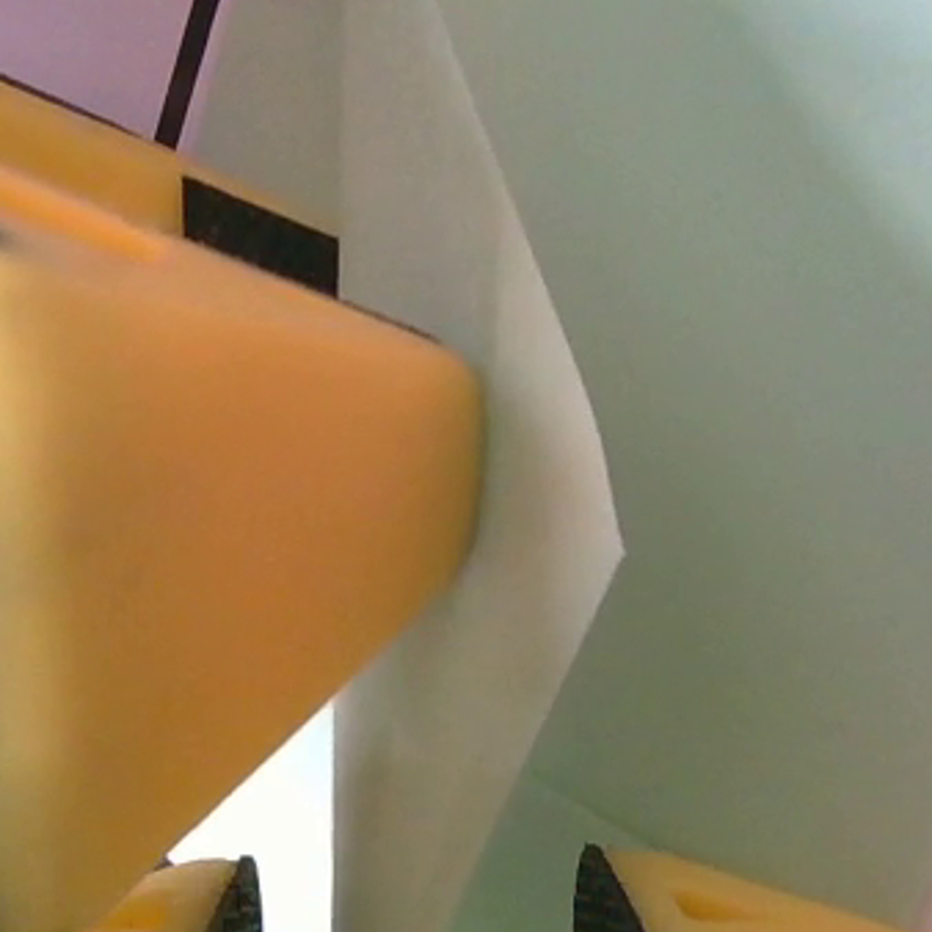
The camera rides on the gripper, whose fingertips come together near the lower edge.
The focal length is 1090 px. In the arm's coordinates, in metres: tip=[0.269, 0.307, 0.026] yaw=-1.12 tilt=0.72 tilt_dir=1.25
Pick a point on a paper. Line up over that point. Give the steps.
Paper: pixel (437, 175)
Where the gripper would land: (420, 912)
Offset right in the picture ≈ -0.002 m
Offset up in the picture ≈ 0.067 m
Picture right, in the arm's axes = (cos(yaw), sin(yaw)) = (cos(-1.12), sin(-1.12)) = (0.436, -0.900)
Picture up, in the arm's axes = (-sin(yaw), cos(yaw)) = (0.900, 0.436)
Move = offset right × picture right + offset up × picture up = -0.002 × (0.436, -0.900) + 0.067 × (0.900, 0.436) = (0.059, 0.031) m
Target = tip + move = (0.269, 0.307) + (0.059, 0.031) = (0.328, 0.338) m
Distance to move = √(0.059² + 0.031²) = 0.067 m
Lined up to begin with (within 0.02 m)? 0.067 ≥ 0.02, so no
